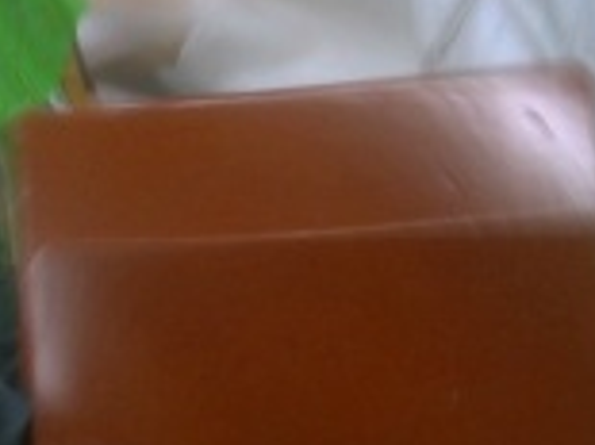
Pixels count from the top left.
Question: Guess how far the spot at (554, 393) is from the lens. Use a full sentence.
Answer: The depth of the spot at (554, 393) is 76 mm.

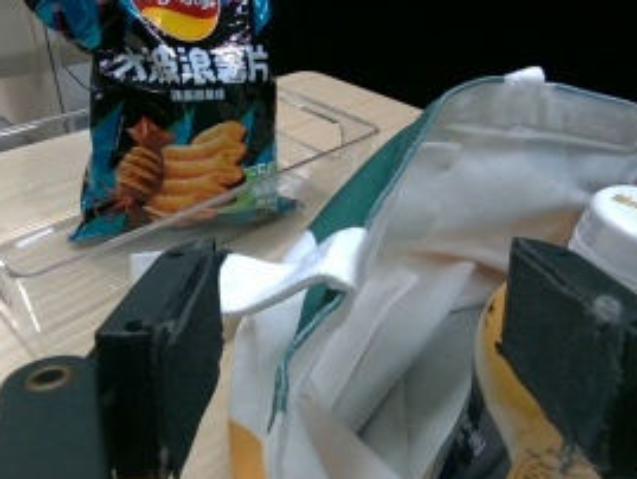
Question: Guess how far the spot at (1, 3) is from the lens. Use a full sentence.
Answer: The depth of the spot at (1, 3) is 1360 mm.

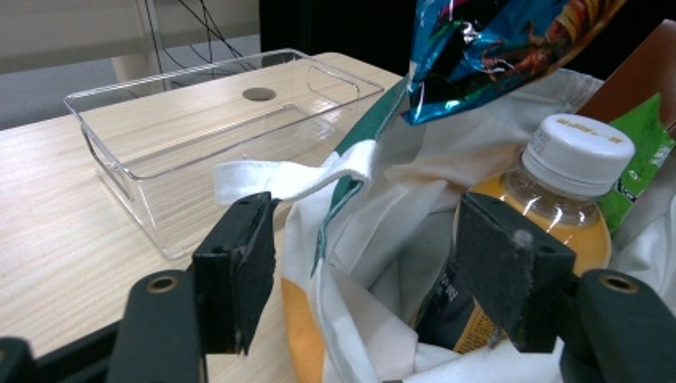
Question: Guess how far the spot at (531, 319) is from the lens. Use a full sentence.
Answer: The depth of the spot at (531, 319) is 71 mm.

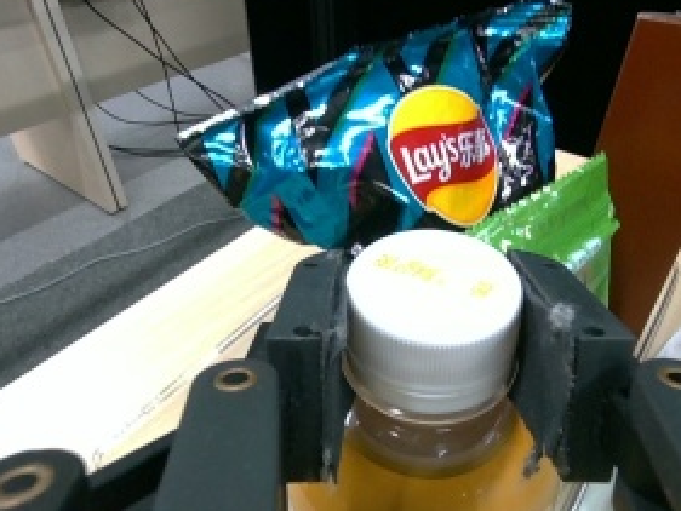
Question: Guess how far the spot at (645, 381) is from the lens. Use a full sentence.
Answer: The depth of the spot at (645, 381) is 64 mm.

